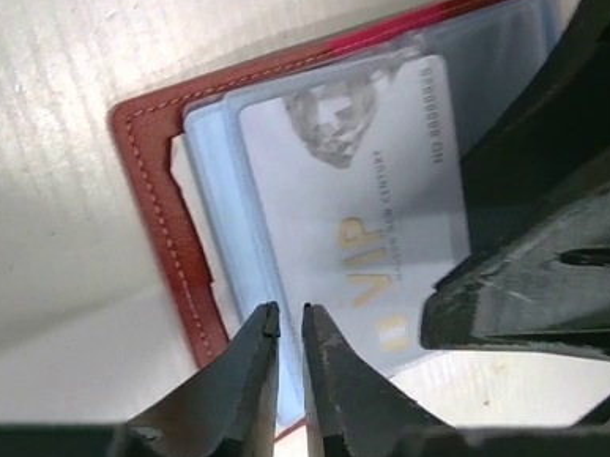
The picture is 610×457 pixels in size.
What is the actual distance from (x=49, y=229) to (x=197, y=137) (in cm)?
3.9

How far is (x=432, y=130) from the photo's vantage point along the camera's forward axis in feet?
0.585

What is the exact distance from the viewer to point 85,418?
14.7 cm

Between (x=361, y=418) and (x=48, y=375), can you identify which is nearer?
(x=361, y=418)

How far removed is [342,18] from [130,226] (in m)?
0.081

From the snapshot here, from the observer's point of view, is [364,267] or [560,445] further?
[364,267]

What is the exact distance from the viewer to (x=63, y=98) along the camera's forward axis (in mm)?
133

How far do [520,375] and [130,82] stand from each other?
0.612 feet

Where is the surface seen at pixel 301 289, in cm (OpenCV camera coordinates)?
(-0.1, 1.6, 16.8)

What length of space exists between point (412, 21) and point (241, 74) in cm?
6.0

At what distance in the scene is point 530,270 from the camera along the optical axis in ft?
0.456

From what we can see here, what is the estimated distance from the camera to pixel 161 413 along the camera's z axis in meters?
0.081

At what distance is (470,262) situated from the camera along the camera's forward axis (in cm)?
14.4

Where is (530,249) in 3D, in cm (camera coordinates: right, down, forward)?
(5.0, 0.5, 13.7)

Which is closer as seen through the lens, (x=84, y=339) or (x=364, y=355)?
(x=84, y=339)

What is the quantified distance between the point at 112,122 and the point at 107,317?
46mm

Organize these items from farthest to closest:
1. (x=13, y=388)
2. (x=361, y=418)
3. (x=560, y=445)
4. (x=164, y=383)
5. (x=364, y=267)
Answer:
(x=364, y=267) > (x=164, y=383) > (x=13, y=388) > (x=361, y=418) > (x=560, y=445)

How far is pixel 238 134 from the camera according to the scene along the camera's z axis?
15.0 centimetres

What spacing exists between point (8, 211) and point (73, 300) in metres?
0.025

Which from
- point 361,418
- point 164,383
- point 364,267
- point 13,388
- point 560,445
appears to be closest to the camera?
point 560,445

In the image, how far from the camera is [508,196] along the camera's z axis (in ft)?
0.585

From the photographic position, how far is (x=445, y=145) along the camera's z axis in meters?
0.180

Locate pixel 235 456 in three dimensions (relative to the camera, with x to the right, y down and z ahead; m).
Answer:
(-0.008, 0.027, 0.074)
